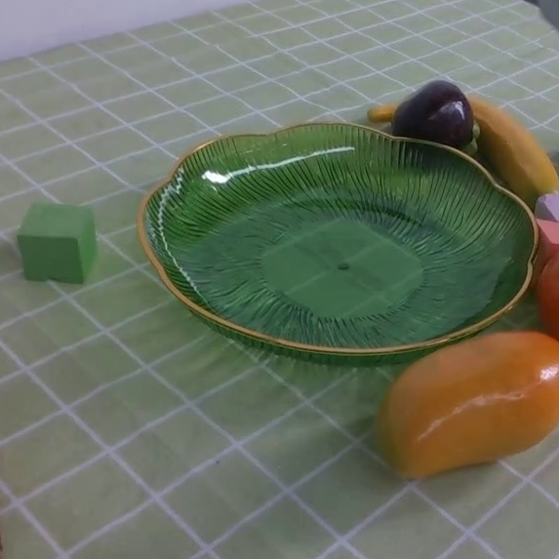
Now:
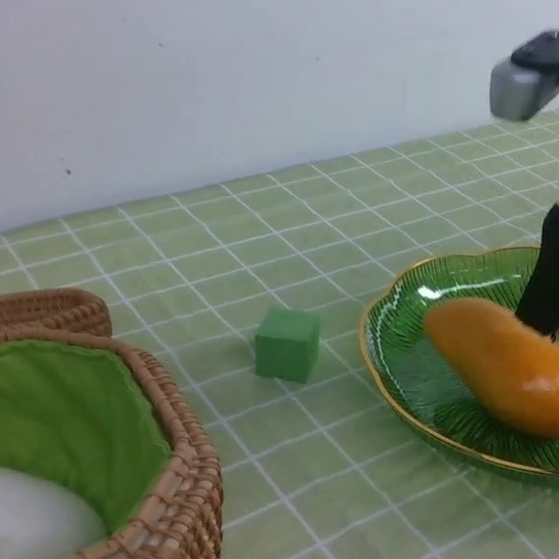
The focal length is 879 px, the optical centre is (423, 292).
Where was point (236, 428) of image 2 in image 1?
[6, 338]
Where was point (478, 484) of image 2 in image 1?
[281, 371]
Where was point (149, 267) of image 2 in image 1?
out of view
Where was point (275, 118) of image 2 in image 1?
out of view
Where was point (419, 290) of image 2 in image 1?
[206, 174]
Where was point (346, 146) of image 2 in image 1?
[120, 23]
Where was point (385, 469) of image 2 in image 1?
[180, 365]
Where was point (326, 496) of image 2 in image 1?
[114, 399]
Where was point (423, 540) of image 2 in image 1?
[224, 434]
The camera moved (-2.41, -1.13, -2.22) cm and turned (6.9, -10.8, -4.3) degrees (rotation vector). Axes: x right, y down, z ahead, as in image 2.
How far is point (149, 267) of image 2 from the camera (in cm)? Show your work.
Match in image 1: out of view, so can't triangulate
Estimated depth ≈ 71.0 cm
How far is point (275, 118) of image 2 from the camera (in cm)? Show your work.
Match in image 1: out of view, so can't triangulate
Estimated depth ≈ 82.4 cm
